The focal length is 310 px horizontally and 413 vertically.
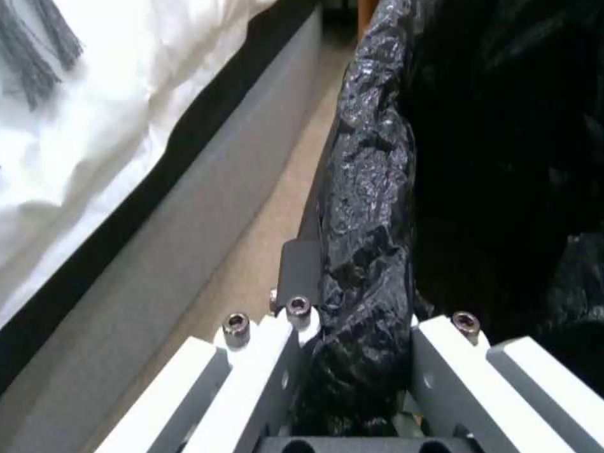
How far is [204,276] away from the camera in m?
0.613

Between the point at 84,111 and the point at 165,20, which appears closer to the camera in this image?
the point at 84,111

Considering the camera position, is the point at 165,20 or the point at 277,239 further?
the point at 277,239

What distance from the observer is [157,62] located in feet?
1.170

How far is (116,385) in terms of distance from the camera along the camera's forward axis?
487 millimetres

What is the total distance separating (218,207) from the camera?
60.6 centimetres

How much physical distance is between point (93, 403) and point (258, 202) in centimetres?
42.3

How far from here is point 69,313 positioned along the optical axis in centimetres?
38.7

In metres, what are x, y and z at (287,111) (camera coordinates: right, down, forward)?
(-0.037, -0.229, 0.828)

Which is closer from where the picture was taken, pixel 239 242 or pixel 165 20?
pixel 165 20

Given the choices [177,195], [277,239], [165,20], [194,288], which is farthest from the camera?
[277,239]

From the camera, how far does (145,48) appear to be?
0.333 m

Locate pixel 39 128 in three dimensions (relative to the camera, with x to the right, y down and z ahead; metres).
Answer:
(-0.213, -0.059, 0.253)

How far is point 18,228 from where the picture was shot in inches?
9.74

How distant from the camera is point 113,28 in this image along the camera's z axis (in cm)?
29.5

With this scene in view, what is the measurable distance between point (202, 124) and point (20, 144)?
0.311 m

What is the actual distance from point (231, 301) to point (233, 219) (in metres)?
0.134

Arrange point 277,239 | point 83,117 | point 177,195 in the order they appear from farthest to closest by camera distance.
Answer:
1. point 277,239
2. point 177,195
3. point 83,117

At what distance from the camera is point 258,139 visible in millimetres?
698

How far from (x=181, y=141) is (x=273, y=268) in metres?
0.256

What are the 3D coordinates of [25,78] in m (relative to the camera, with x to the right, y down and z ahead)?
(-0.213, -0.085, 0.240)

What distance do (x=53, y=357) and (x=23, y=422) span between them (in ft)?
0.203

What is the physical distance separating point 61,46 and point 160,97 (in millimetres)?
124
